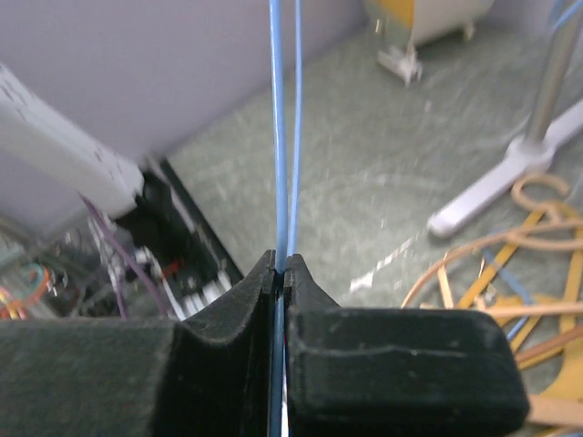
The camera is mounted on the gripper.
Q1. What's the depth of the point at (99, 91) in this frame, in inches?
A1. 26.0 in

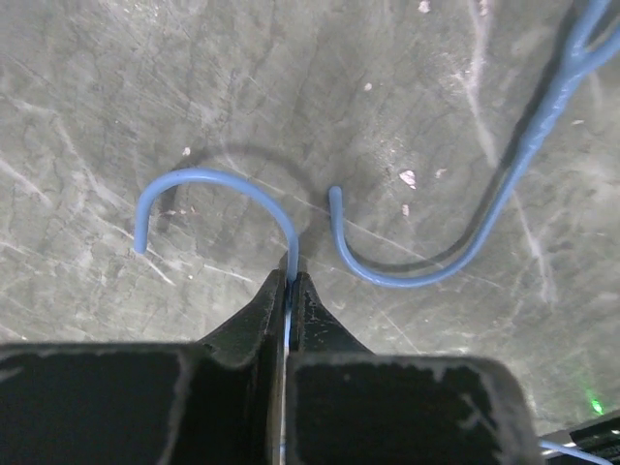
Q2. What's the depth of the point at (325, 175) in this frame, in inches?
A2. 4.9 in

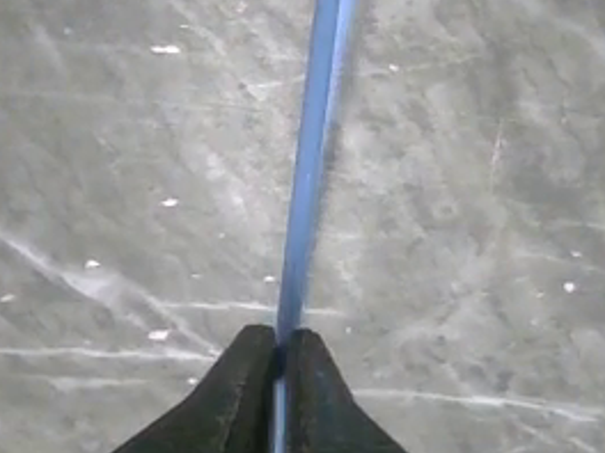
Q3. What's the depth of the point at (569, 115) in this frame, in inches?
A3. 9.4 in

